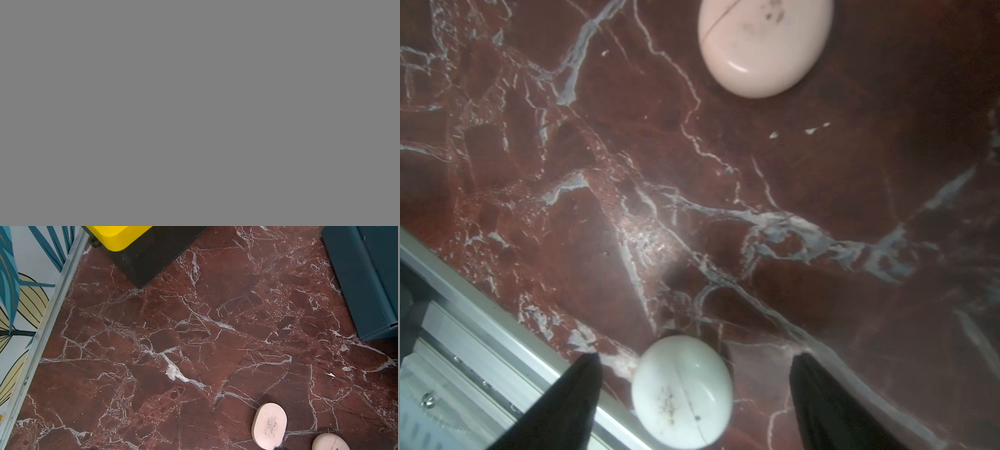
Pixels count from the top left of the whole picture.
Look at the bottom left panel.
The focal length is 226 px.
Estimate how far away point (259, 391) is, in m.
0.352
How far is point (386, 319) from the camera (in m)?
0.312
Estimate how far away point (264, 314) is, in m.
0.390
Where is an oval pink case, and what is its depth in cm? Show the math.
Pixel: (269, 426)
Opposite edges: (252, 421), (285, 430)
Apparent span = √((285 - 252)² + (430 - 421)²) = 34 px
Real span ≈ 4.5 cm
Distance = focal length · real span / apparent span = 226 · 4.5 / 34 = 29.9 cm
